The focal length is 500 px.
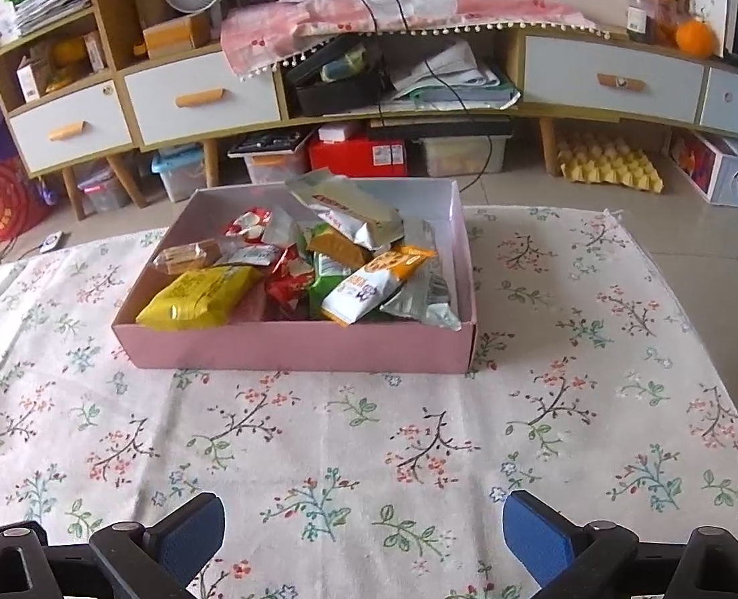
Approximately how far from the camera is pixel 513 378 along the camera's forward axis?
31.6 cm

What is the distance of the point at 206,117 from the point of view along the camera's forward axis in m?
1.089

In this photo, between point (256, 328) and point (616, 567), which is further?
point (256, 328)

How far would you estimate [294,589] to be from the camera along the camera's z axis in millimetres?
219

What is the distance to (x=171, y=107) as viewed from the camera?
1066 mm

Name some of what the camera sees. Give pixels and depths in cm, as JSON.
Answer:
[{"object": "pink box", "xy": [291, 345], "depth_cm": 31.7}]

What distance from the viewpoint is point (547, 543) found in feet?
0.304

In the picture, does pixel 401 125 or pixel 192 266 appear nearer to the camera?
pixel 192 266

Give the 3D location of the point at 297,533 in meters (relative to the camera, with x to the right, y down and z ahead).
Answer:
(-0.039, 0.124, 0.244)

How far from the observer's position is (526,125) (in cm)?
121.7

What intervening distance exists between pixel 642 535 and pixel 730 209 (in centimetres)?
126.4

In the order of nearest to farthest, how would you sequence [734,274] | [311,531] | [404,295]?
[311,531] < [404,295] < [734,274]

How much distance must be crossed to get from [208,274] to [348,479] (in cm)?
16.8

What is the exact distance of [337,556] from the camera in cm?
23.2

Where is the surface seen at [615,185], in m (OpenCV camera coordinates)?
(0.629, -0.313, 1.158)

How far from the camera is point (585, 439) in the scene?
273 mm

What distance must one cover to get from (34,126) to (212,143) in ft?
1.683

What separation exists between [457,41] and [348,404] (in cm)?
101.9
